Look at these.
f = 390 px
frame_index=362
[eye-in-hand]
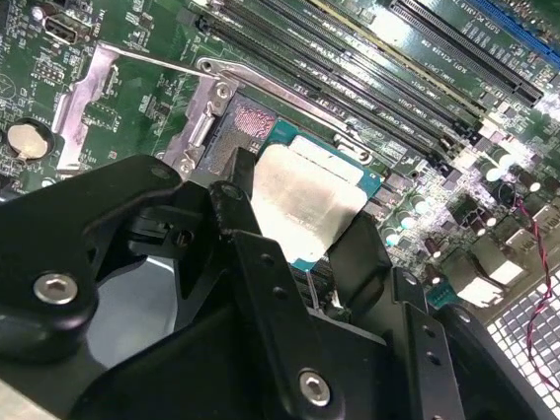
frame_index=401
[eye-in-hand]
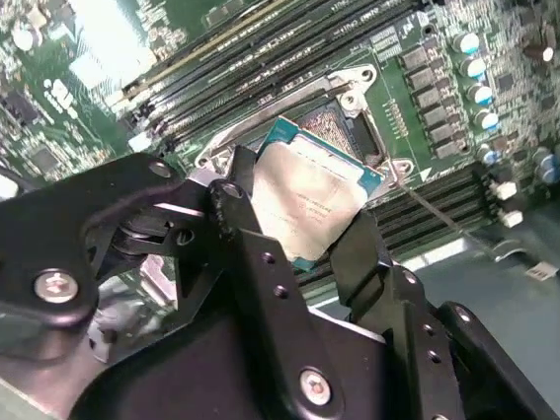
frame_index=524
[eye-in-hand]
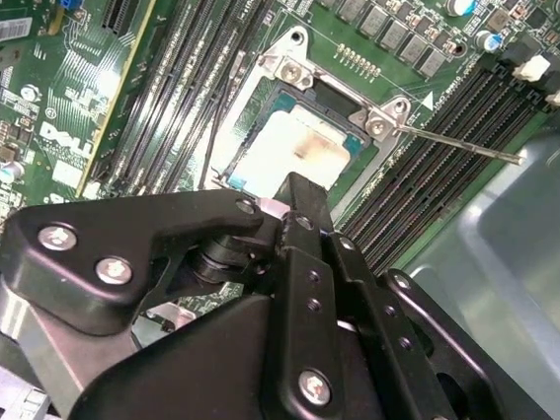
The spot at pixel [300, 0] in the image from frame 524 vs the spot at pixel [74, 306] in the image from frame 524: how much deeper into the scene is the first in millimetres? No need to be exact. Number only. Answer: 96
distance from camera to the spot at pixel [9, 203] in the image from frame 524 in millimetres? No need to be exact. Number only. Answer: 209
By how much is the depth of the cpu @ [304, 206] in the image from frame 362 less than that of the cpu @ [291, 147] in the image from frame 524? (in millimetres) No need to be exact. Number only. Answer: 34
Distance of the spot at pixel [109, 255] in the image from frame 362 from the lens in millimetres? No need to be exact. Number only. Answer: 97
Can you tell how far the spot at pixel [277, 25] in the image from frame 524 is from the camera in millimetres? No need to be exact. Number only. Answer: 165
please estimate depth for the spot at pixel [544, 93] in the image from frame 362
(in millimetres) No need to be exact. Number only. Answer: 200
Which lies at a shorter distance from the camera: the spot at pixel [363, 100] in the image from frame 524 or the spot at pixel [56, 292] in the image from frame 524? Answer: spot at pixel [56, 292] in the image from frame 524
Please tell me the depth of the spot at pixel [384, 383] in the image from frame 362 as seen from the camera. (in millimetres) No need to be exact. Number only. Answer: 83
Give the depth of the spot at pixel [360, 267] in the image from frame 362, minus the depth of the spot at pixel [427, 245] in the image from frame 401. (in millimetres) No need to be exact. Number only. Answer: -105
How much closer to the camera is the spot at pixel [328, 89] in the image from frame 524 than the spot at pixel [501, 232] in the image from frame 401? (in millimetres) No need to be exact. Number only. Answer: 56
